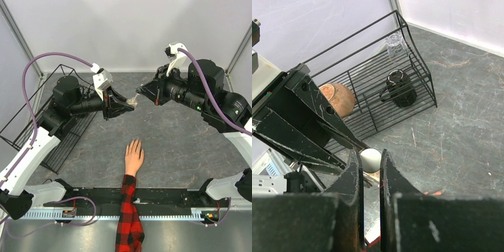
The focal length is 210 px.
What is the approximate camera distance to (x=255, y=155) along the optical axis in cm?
81.5

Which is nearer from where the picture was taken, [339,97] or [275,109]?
[275,109]

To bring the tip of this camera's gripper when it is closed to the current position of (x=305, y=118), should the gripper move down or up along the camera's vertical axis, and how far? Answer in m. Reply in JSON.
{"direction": "up", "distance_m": 0.028}

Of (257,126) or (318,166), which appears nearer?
(257,126)

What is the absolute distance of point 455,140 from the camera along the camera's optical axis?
60.2cm

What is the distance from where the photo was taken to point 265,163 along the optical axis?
0.808m

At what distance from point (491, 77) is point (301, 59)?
65.2 cm

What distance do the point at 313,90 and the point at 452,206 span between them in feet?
0.580

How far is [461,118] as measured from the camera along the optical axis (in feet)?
2.053

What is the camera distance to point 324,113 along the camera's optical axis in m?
0.199

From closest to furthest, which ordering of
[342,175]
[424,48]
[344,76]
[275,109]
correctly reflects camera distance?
[342,175] < [275,109] < [424,48] < [344,76]

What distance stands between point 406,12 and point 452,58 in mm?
334

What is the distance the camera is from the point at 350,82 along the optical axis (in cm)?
83.5

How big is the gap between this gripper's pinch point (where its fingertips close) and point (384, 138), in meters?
0.535

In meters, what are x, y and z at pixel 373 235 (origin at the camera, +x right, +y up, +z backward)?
(-0.012, -0.303, -0.561)

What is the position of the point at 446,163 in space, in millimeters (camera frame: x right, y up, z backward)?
(194, -106, -581)

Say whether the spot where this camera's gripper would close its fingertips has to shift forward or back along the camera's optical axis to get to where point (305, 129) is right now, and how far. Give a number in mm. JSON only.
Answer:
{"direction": "forward", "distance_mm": 70}

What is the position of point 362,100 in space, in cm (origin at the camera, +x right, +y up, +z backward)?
(-5.8, 9.5, -77.0)

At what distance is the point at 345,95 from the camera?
577mm

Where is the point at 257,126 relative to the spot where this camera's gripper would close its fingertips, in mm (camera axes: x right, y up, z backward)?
(-93, 21, -11)

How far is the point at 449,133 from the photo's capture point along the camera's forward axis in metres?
0.617

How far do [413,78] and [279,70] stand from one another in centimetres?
61.5

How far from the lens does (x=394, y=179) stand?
0.092 m

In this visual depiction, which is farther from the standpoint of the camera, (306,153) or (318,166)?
(318,166)

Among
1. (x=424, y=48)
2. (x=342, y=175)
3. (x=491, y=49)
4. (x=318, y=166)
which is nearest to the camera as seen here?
(x=342, y=175)

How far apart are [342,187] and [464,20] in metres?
0.796

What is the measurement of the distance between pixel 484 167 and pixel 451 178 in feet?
0.292
